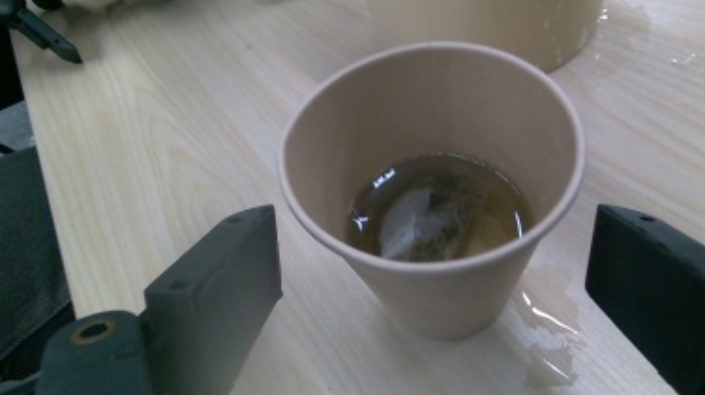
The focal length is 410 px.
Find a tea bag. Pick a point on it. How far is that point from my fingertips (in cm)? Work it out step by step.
Where the fingertips would meet: pixel (429, 225), depth ≈ 11.2 cm
Tea bag: pixel (426, 225), depth ≈ 12.5 cm
Forward = object depth - fingertip depth = 12.5 - 11.2 = 1.3 cm
Right of the fingertips ≈ 0.0 cm
Down from the fingertips ≈ 0.1 cm
Total distance = sqrt(forward^2 + right^2 + down^2) = sqrt(1.3^2 + 0.0^2 + 0.1^2) = 1.3 cm
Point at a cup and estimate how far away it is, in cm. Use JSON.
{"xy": [443, 96], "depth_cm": 13.1}
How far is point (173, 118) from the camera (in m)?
0.257
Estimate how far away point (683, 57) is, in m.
0.213
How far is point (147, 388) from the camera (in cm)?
5.0
